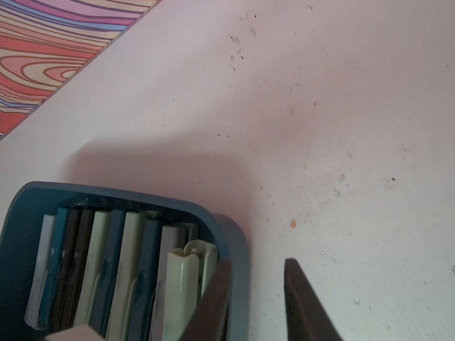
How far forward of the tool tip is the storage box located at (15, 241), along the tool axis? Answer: That'd be 6in.
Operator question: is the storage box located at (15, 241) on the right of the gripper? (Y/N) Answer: N
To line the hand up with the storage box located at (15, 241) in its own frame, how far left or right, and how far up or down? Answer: Go 13in left and 7in down.
